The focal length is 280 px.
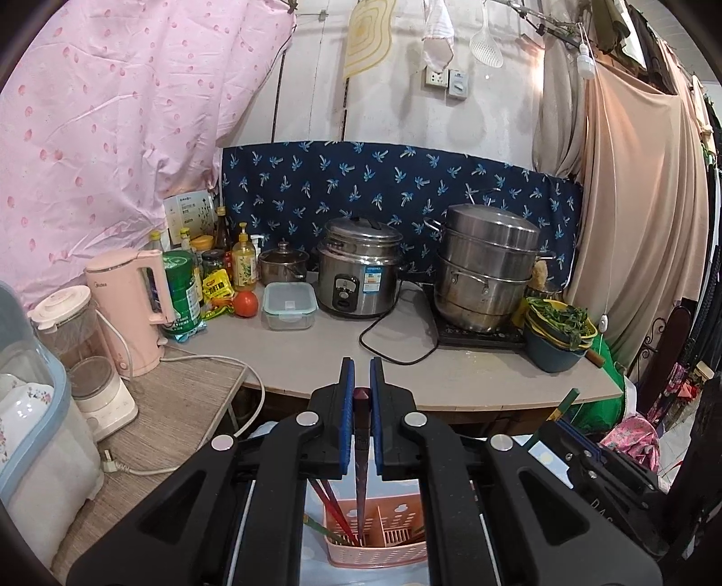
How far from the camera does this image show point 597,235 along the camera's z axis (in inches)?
30.17

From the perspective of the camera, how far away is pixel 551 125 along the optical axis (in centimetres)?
78.8

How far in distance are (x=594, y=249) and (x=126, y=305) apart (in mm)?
1427

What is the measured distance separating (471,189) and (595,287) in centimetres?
64.8

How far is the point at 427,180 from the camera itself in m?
0.901

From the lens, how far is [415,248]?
3.420 feet

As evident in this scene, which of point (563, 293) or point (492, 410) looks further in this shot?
point (563, 293)

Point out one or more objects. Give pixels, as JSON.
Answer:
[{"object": "pink utensil basket", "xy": [377, 547]}, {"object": "dark red chopstick", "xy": [361, 478]}]

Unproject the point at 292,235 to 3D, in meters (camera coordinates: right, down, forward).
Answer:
(-0.274, -0.223, 1.053)

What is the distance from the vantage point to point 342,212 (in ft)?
3.209

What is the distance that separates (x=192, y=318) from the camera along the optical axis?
614mm

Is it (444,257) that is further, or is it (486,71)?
(486,71)

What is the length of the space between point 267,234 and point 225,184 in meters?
0.278

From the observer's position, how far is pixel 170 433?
33.7 cm

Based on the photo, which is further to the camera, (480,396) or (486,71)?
(486,71)

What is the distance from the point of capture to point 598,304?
817 millimetres

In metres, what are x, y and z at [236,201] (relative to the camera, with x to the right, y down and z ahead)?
(-0.497, -0.361, 0.980)

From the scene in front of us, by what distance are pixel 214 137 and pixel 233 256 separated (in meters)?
0.436
